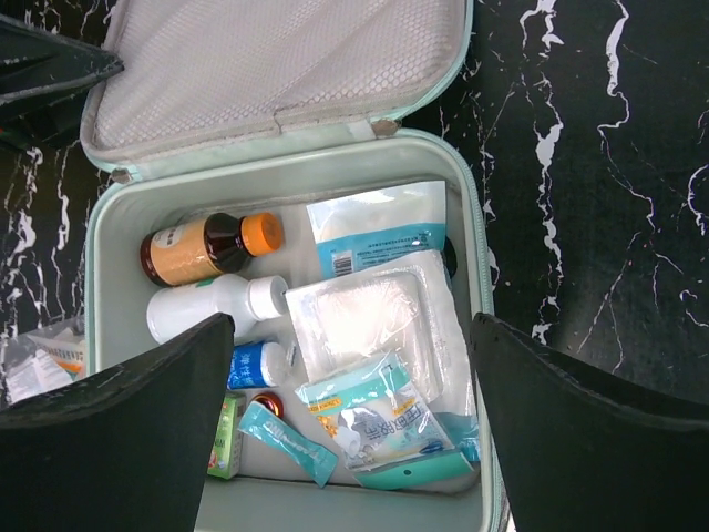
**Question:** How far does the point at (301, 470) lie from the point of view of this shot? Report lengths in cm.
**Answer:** It's roughly 31.6 centimetres from the lens.

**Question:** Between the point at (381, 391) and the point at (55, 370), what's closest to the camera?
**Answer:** The point at (381, 391) is the nearer one.

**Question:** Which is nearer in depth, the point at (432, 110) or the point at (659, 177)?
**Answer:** The point at (659, 177), by the look of it.

